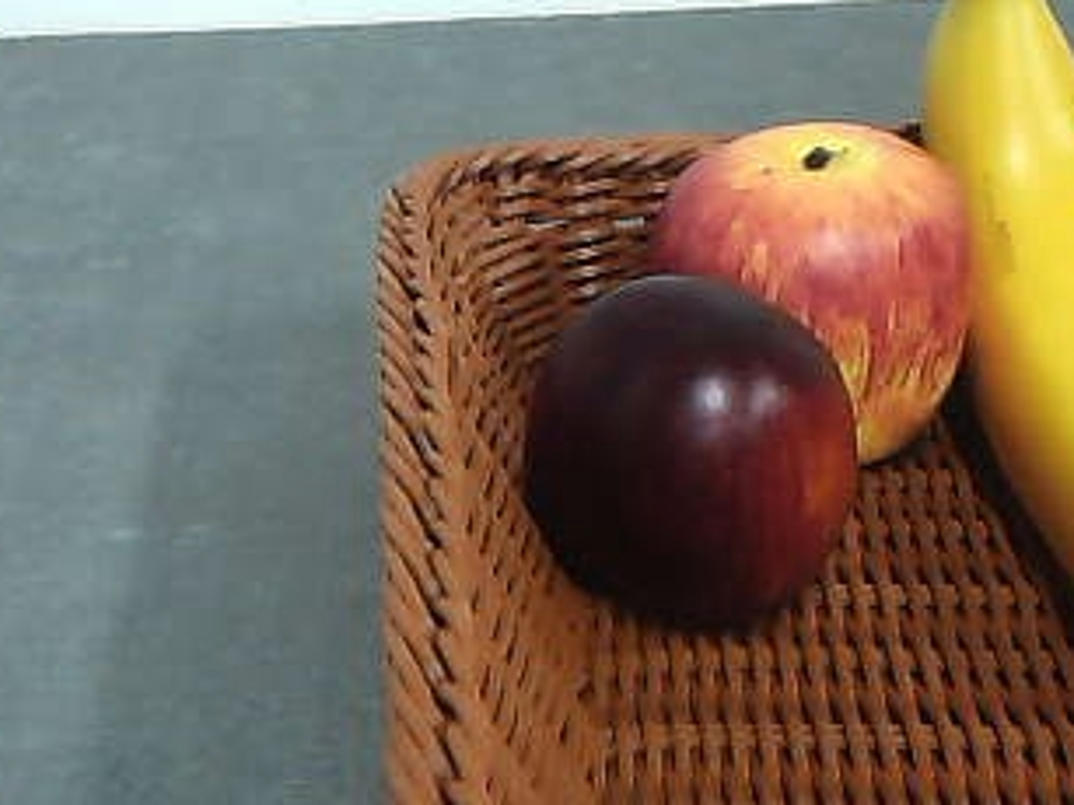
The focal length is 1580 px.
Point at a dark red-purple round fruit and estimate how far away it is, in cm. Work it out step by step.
Position in the image: (690, 446)
Opposite edges: (650, 614), (732, 288)
Span in the image = √((732 − 650)² + (614 − 288)²) = 336 px
Real span ≈ 6.5 cm
Depth = focal length × real span ÷ span in the image = 1580 × 6.5 ÷ 336 = 30.6 cm
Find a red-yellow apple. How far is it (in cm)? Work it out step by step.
Position in the image: (830, 218)
Opposite edges: (718, 148), (957, 359)
Span in the image = √((957 − 718)² + (359 − 148)²) = 319 px
Real span ≈ 6.8 cm
Depth = focal length × real span ÷ span in the image = 1580 × 6.8 ÷ 319 = 33.7 cm
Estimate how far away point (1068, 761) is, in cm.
28.3
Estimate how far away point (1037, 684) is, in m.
0.301
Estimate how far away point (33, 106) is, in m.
0.642
